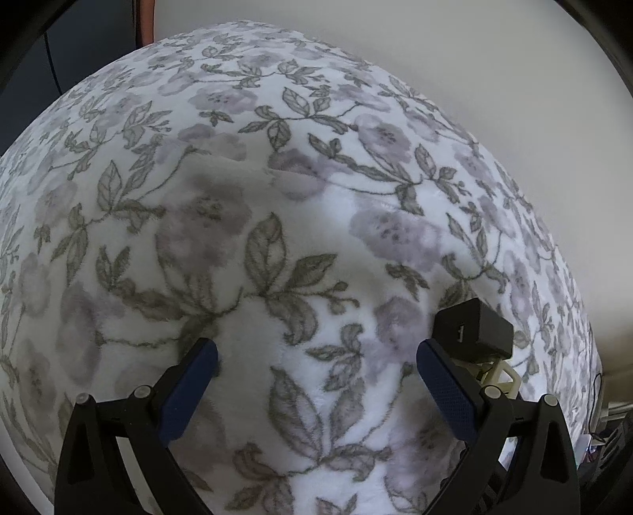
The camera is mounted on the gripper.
Let me know the depth of the clip at <497, 374>. Give it in mm.
122
How far into the scene is point <361, 187>, counting from the camera (mm)?
176
How far back from the lens is the charger at <473, 331> (mm)?
114
Distance of point <458, 165> from the lens (mm)?
228
So how far away from us is point <243, 158> in this picture (mm)?
162
